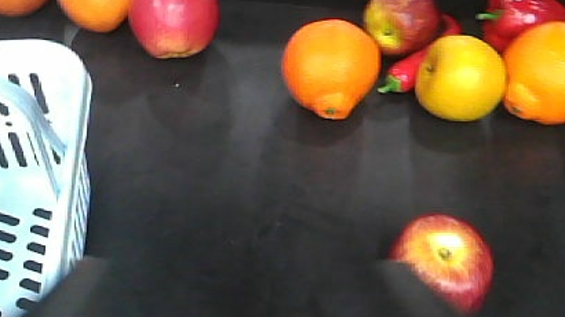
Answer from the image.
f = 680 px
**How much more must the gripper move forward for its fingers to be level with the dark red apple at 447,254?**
329 millimetres

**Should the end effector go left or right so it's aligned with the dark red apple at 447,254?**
Right

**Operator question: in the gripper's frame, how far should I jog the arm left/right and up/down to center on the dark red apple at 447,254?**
Right by 152 millimetres, down by 186 millimetres

